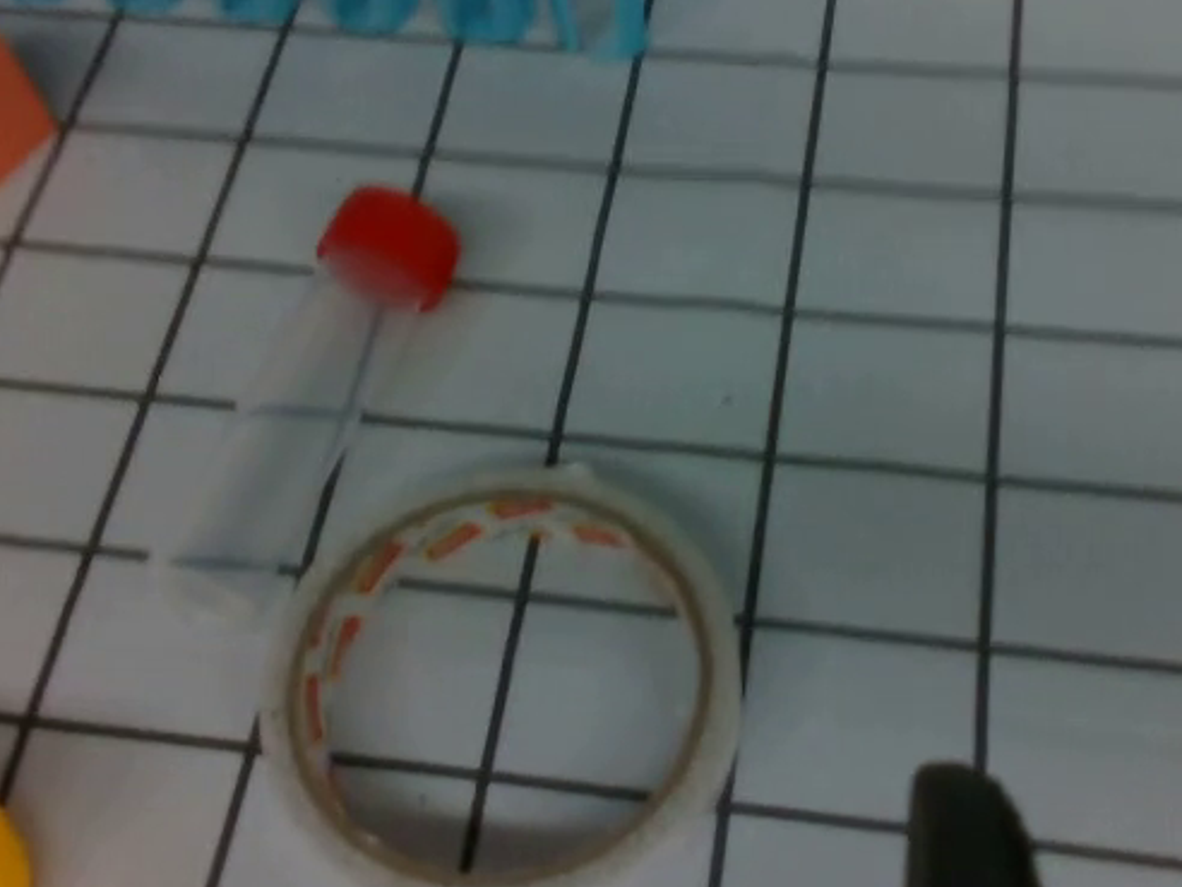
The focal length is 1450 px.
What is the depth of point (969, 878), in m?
0.093
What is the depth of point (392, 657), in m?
0.320
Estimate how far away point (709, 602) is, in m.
0.310
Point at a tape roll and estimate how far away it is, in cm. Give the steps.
Position in the image: (568, 505)
Endpoints: (308, 836), (703, 558)
Span in pixels = √((703 - 308)² + (836 - 558)²) = 483 px
Physical span ≈ 9.8 cm
Depth = focal length · physical span / span in pixels = 1450 · 9.8 / 483 = 29.4 cm
